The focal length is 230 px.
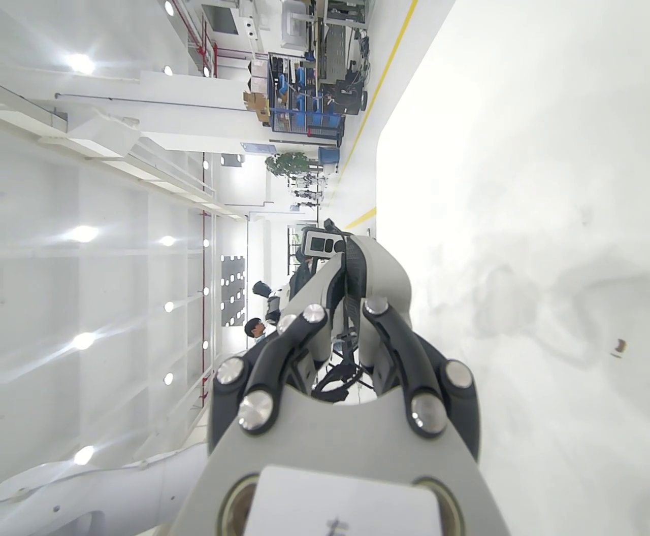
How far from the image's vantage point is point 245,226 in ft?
21.904

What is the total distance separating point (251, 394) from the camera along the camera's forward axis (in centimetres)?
6.1

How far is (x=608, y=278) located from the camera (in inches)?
5.35

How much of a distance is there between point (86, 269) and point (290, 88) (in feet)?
15.022

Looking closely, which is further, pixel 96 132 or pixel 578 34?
pixel 96 132

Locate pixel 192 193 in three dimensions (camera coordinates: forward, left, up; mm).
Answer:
(5388, 3638, 1375)

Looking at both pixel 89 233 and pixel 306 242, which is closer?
pixel 306 242

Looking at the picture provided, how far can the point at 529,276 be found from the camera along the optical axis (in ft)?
0.607

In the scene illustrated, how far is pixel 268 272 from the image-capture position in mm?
6777

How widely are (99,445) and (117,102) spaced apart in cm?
555.8

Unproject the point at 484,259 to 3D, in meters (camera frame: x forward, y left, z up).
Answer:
(0.233, -0.145, -0.009)

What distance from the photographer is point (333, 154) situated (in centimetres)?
522.5

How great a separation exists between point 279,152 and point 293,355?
582.5 cm

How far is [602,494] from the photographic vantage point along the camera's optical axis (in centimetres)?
13.3

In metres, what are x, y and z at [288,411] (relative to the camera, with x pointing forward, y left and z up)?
(0.060, 0.015, -0.043)

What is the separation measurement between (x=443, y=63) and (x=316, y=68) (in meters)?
3.937

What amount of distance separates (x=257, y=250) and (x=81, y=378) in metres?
4.102

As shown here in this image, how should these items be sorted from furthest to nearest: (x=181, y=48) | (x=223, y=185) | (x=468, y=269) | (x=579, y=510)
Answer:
(x=223, y=185)
(x=181, y=48)
(x=468, y=269)
(x=579, y=510)

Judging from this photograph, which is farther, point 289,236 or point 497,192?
point 289,236

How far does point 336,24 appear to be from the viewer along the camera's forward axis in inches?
126.63

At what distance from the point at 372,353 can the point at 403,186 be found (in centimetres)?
40.1

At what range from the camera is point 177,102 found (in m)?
4.137

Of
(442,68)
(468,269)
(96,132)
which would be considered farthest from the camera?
(96,132)
